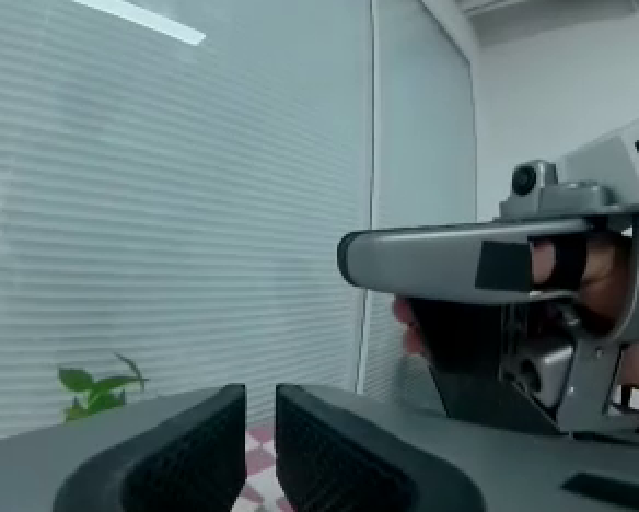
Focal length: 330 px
The camera depth at the spot at pixel (353, 158) is 98.2 cm.
The spot at pixel (206, 88) and the spot at pixel (530, 230) sit about 66.2 cm from each other.
Seen from the camera, the spot at pixel (530, 230) lies at a depth of 12.1 cm.
From the spot at pixel (353, 158) to the spot at pixel (163, 178) it is 60.3 cm.
The spot at pixel (163, 178) has a depth from the camera of 55.4 cm.
Of the spot at pixel (206, 88) and the spot at pixel (314, 44), the lower depth value goes to the spot at pixel (206, 88).
The estimated distance from the spot at pixel (211, 324) to the spot at pixel (314, 44) is 79.2 cm.
